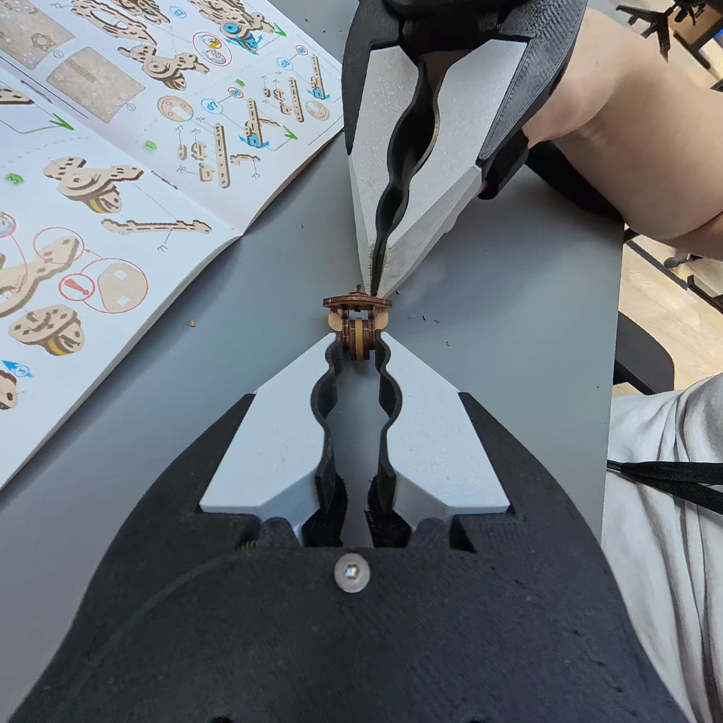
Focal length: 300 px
more distant of the grey table near (196, 411) / the point at (630, 350) = point at (630, 350)
the small wooden assembly near (357, 332) distance to camera (metres) = 0.136
estimated depth of the open instruction booklet near (117, 196) (metres) = 0.125
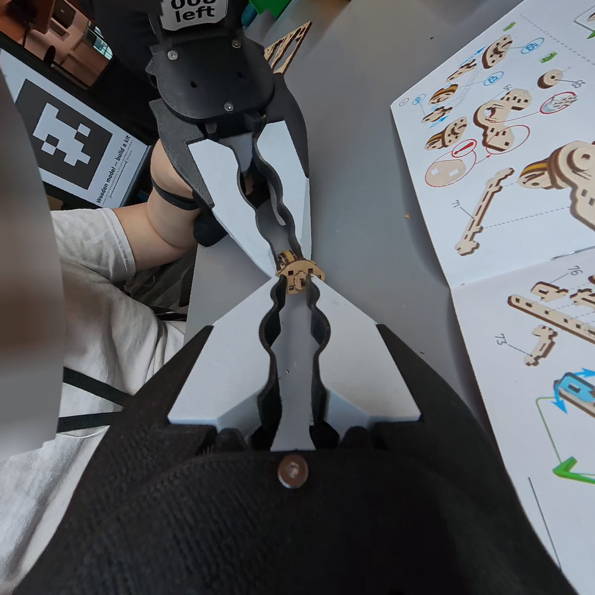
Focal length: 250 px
more distant of the booklet near (482, 225) / the bench near (354, 161) = bench
the point at (397, 221) distance to camera (metres) = 0.147
estimated depth of the point at (573, 332) (metres) = 0.081
